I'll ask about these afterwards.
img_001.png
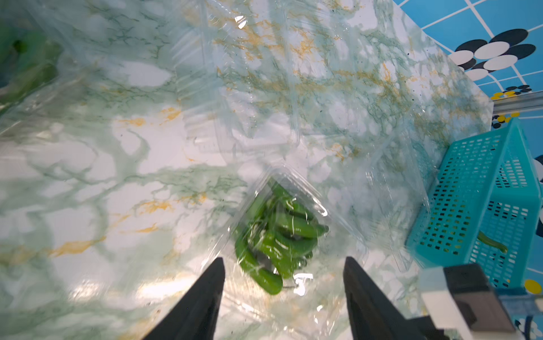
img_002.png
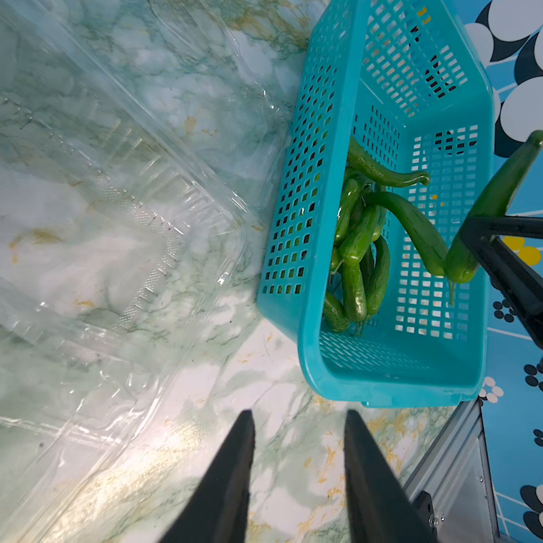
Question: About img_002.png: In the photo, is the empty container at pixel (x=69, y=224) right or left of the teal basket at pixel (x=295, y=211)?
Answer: left

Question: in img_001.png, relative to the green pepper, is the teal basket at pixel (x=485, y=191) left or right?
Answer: right

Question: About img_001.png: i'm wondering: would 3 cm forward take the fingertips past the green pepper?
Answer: no

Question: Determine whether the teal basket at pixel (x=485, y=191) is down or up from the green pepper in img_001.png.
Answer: up

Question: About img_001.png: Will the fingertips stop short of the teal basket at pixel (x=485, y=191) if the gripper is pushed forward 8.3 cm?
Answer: yes

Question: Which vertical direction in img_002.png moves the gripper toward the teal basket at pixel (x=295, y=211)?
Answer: up

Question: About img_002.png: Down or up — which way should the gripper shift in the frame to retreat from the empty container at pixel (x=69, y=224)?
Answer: down

